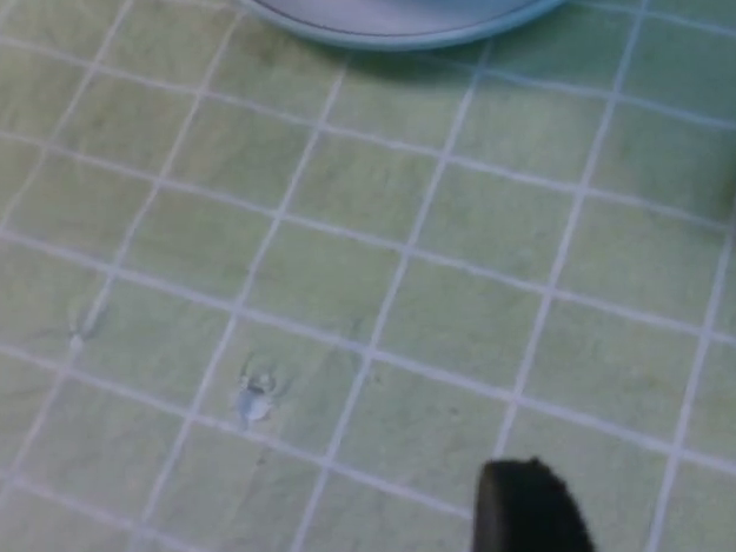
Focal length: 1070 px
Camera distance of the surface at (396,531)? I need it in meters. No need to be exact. 0.32 m.
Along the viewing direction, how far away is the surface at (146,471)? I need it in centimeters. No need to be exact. 34 cm.
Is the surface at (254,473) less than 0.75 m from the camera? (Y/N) Y.
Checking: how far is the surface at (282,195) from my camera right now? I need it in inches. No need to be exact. 15 in.
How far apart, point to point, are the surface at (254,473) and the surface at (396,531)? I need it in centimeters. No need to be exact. 5 cm.
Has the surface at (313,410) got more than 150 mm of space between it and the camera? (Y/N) Y.
